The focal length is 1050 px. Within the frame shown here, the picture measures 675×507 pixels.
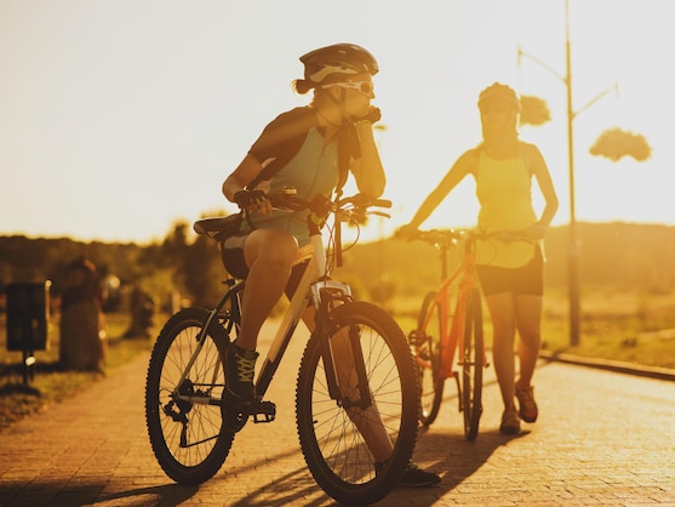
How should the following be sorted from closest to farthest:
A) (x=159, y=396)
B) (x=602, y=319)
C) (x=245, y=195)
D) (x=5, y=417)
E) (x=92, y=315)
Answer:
1. (x=245, y=195)
2. (x=159, y=396)
3. (x=5, y=417)
4. (x=92, y=315)
5. (x=602, y=319)

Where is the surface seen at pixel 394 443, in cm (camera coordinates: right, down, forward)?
(24, 80, 445)

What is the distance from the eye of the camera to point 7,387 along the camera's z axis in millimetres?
11141

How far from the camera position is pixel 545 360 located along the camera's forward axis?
55.1 ft

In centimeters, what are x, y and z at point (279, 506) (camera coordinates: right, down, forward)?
(-27, 116, 483)

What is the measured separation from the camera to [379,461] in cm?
445

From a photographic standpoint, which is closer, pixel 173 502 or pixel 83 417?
pixel 173 502

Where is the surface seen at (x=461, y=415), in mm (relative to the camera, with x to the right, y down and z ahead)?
(1019, 1334, 8681)

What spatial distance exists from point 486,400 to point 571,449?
3.49 m

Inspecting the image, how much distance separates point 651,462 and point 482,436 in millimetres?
1537

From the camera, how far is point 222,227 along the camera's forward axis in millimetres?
5123

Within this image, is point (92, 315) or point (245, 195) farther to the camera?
point (92, 315)

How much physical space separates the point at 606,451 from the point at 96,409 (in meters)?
5.06

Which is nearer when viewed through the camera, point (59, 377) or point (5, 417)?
point (5, 417)

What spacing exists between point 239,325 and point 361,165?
98 cm

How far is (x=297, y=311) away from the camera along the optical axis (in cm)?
481

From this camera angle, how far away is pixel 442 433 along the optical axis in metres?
7.45

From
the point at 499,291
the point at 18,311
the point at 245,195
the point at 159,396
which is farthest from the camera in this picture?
the point at 18,311

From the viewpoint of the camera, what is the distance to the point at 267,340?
26.1m

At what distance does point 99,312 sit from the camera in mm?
14678

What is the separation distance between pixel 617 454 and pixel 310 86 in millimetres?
2958

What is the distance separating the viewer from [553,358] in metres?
17.0

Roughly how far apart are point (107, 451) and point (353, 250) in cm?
212
